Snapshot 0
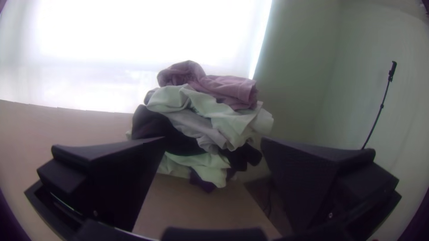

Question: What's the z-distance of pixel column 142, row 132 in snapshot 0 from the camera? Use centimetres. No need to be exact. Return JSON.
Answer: {"answer_cm": 29}

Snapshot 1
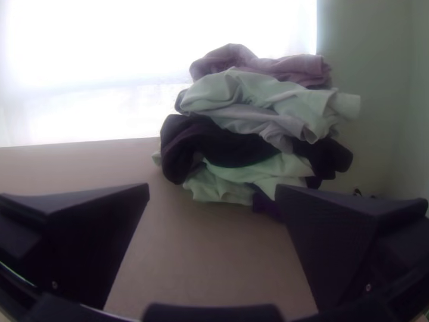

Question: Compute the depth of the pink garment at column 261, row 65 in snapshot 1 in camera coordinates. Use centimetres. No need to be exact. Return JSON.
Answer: {"answer_cm": 28}

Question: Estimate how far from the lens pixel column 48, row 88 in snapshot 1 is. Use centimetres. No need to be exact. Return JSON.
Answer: {"answer_cm": 51}

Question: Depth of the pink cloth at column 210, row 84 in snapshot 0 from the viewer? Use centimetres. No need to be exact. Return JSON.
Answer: {"answer_cm": 32}

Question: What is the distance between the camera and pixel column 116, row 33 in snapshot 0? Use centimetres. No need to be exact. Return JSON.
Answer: {"answer_cm": 48}

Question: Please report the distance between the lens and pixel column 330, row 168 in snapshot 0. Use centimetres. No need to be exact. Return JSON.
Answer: {"answer_cm": 4}

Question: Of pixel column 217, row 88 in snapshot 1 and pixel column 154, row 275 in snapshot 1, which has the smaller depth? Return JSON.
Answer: {"answer": "pixel column 154, row 275 in snapshot 1"}

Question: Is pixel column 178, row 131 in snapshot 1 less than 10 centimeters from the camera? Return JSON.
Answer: {"answer": false}

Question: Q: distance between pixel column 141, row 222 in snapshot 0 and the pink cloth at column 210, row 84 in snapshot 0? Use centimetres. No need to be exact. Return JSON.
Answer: {"answer_cm": 30}

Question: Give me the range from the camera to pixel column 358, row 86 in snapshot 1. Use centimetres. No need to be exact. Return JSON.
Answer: {"answer_cm": 77}

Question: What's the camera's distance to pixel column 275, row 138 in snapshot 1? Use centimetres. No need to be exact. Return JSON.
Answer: {"answer_cm": 22}

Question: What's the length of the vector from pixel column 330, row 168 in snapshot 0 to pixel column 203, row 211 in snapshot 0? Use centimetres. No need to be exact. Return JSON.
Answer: {"answer_cm": 28}

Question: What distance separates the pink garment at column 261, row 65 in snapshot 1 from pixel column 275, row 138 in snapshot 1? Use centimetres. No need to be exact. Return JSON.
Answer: {"answer_cm": 13}

